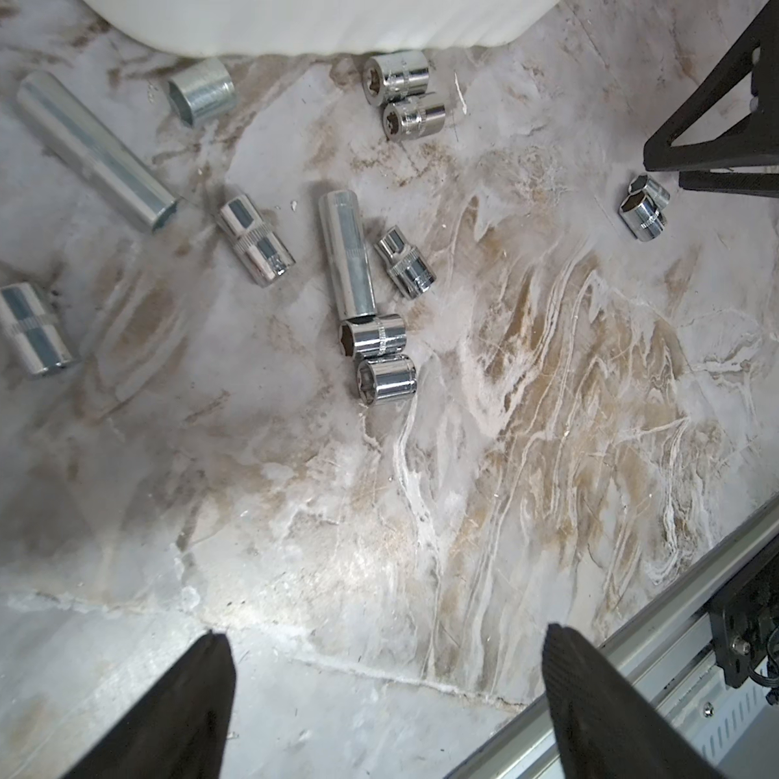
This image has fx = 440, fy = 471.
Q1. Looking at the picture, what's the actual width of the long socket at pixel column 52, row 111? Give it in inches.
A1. 0.6

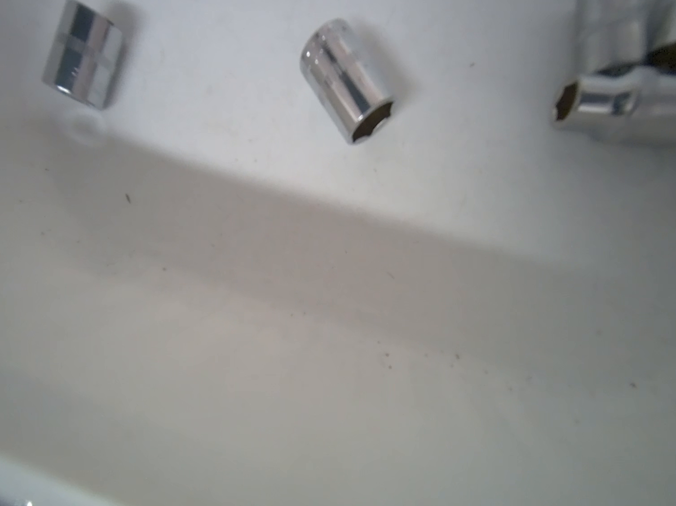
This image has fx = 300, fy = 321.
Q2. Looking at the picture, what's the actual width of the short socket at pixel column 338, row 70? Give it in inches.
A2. 0.7

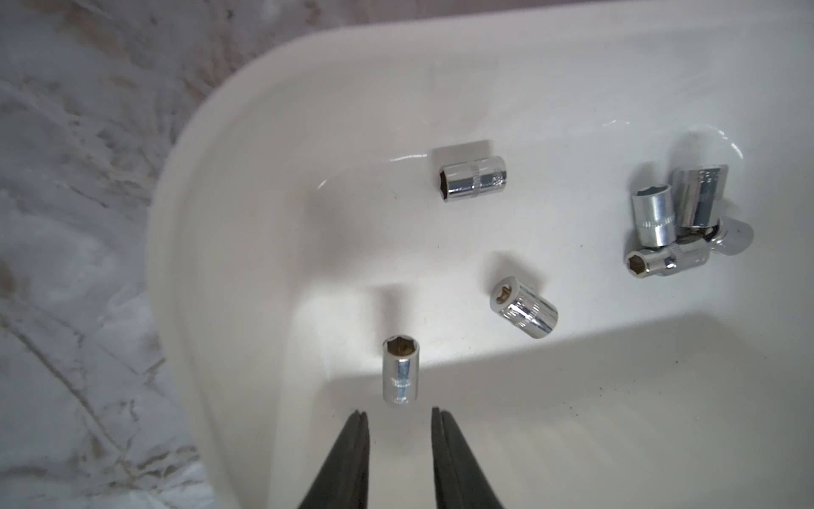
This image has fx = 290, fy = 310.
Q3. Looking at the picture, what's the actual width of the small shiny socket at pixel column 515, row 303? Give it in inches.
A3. 0.6

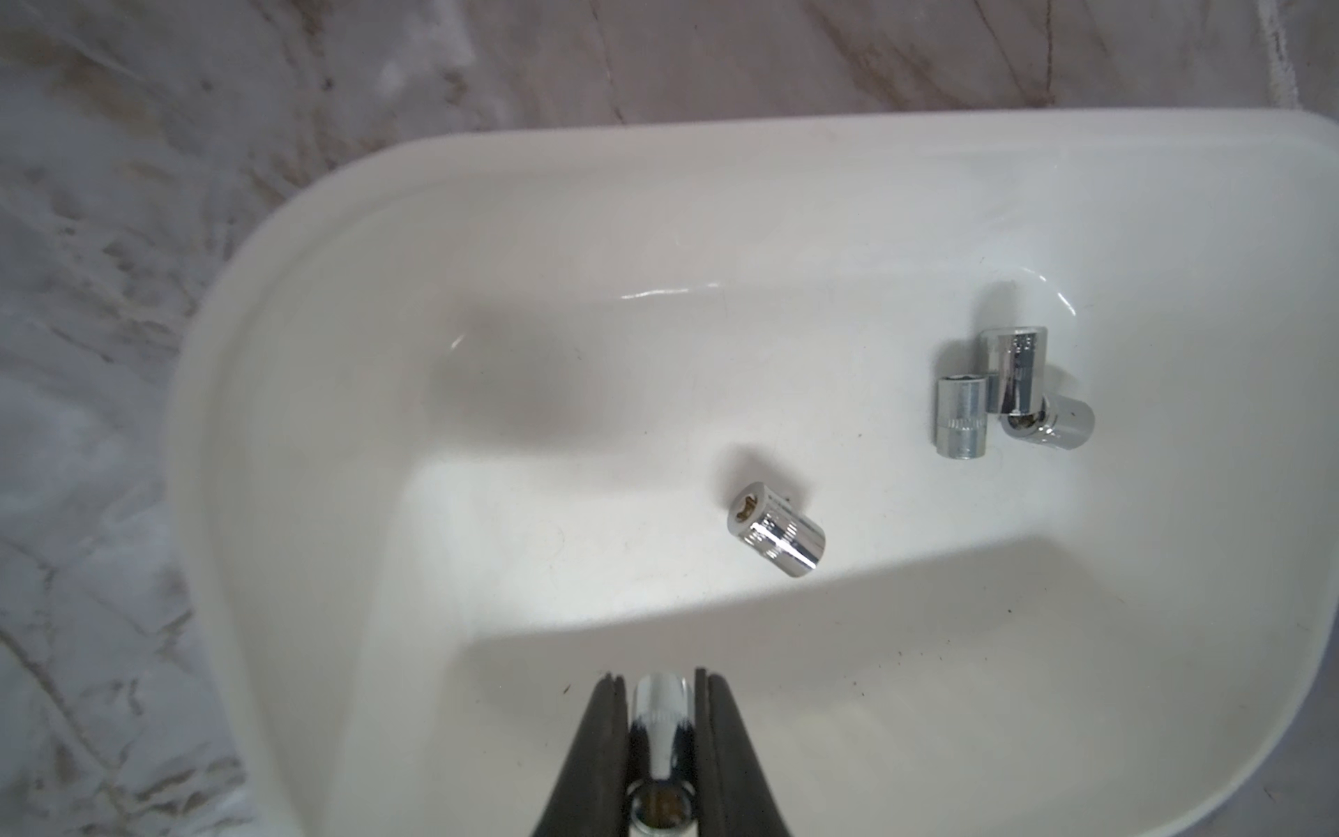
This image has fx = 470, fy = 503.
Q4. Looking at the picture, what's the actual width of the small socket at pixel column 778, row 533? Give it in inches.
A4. 0.6

